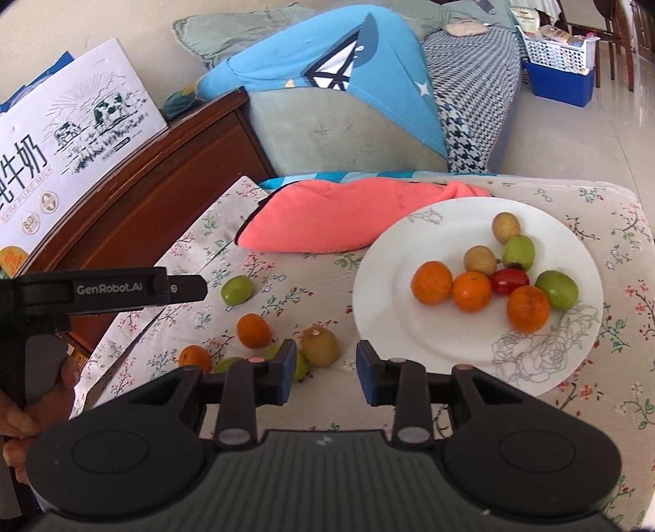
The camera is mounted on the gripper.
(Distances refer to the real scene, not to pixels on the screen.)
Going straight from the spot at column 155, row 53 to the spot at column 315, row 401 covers 91.8 cm.
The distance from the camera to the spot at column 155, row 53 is 57.9 cm.
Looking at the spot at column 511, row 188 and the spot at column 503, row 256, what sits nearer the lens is the spot at column 503, row 256.
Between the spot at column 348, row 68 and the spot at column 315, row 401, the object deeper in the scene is the spot at column 348, row 68.
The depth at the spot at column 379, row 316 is 23.1 cm.
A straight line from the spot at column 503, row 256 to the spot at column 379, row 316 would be 11.3 cm long.
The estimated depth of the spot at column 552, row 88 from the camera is 101.7 cm.
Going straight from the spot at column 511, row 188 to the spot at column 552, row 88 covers 150.1 cm.
